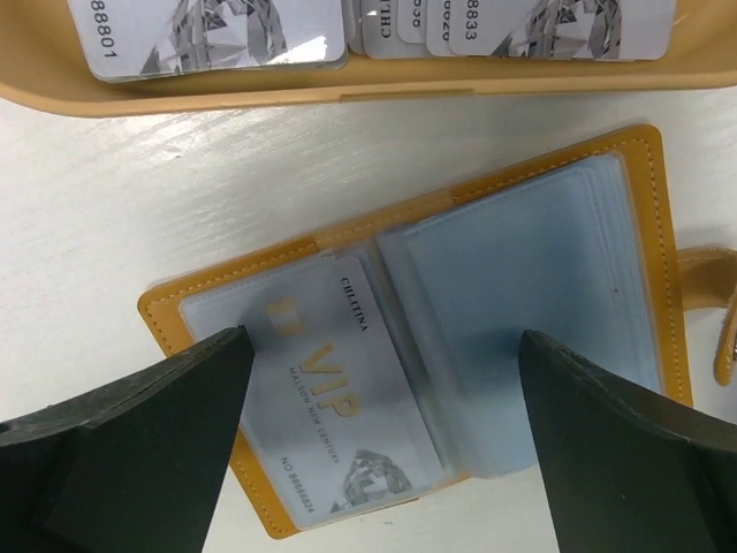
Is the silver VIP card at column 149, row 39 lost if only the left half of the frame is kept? no
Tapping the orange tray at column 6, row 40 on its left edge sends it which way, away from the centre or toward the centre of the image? toward the centre
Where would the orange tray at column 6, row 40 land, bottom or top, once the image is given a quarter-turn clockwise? top
